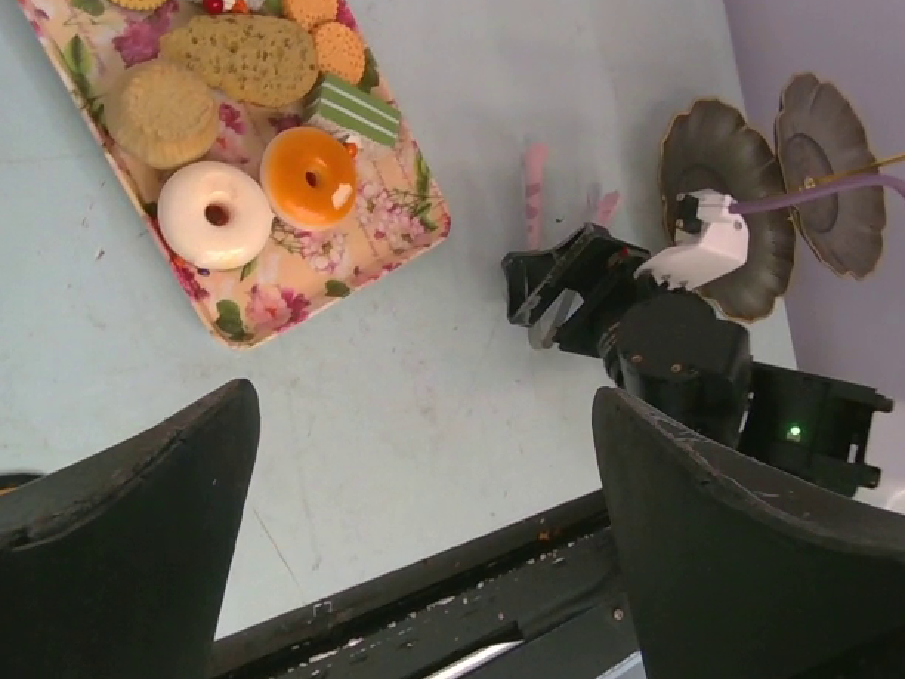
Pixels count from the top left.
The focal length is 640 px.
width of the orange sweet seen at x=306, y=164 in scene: 6 centimeters
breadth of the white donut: 7 centimeters
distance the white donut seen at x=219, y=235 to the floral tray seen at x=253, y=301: 6 centimeters
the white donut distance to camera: 39 centimeters
